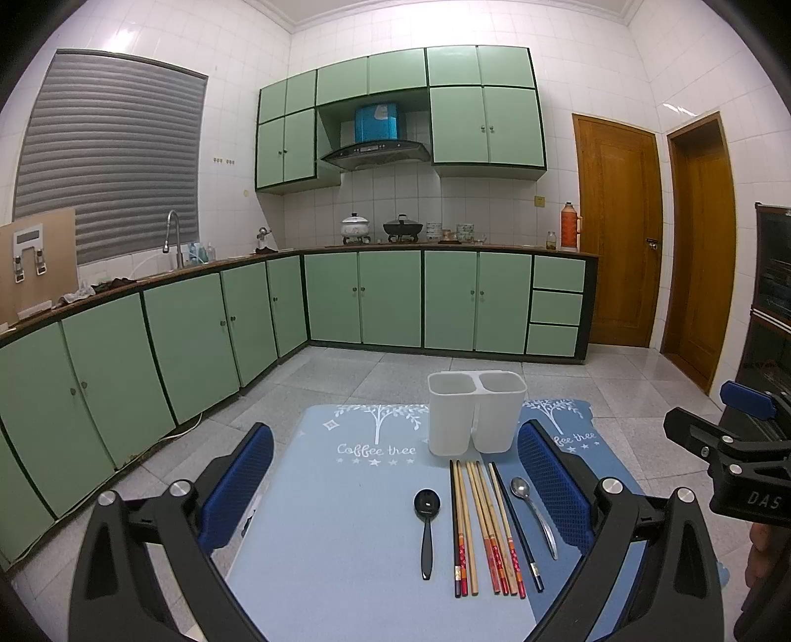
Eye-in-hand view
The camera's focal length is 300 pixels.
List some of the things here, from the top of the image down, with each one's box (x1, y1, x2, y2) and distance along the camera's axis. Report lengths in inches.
brown wooden door: [573, 115, 662, 347]; 70.8 in
black range hood: [321, 139, 430, 171]; 77.7 in
orange thermos bottle: [561, 202, 579, 249]; 67.5 in
white cooking pot: [341, 213, 369, 238]; 88.0 in
black cooking pot: [383, 214, 423, 242]; 84.4 in
wooden chopstick: [476, 460, 518, 595]; 9.4 in
silver metal spoon: [510, 477, 558, 560]; 14.7 in
black spoon: [414, 489, 440, 580]; 14.2 in

